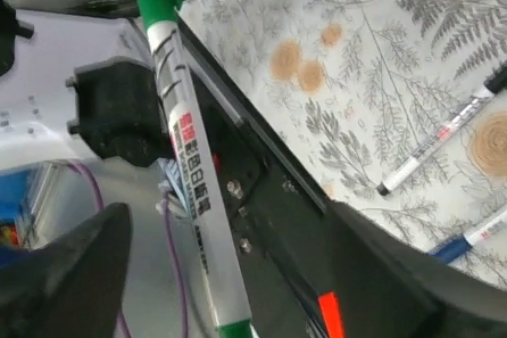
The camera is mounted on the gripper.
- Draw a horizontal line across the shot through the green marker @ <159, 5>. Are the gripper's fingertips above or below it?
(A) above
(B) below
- (B) below
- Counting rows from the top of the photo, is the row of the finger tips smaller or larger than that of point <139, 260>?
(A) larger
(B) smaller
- (B) smaller
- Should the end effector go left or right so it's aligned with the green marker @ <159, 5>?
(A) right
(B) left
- (B) left
